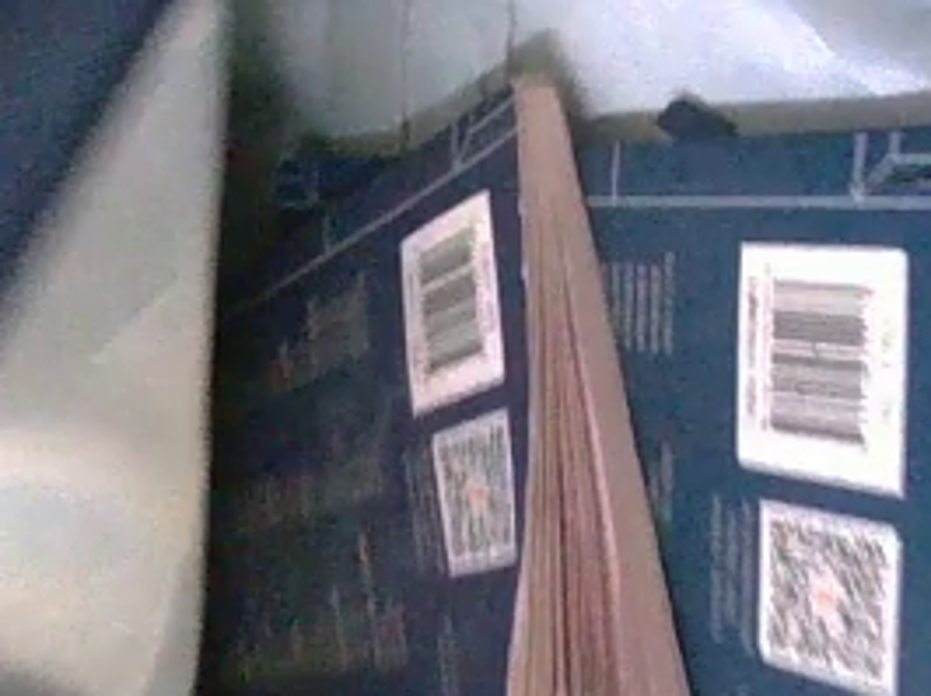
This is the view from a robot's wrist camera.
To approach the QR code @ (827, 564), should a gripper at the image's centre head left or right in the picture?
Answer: right
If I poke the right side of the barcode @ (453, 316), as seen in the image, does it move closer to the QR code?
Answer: no
